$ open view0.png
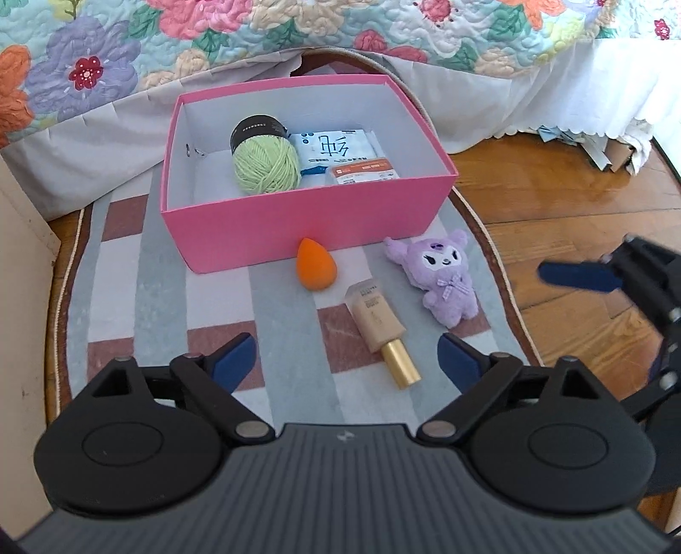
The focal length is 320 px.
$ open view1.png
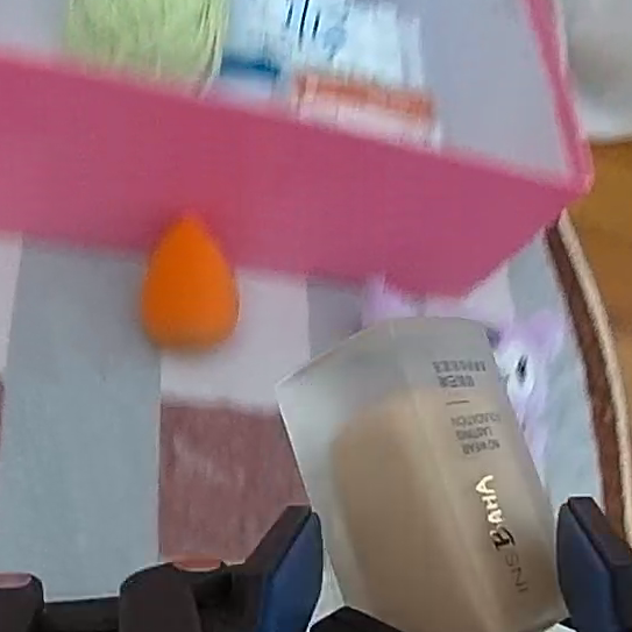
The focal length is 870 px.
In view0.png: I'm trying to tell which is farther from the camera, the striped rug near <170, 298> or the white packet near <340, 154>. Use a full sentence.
Between the striped rug near <170, 298> and the white packet near <340, 154>, the object deeper in the scene is the white packet.
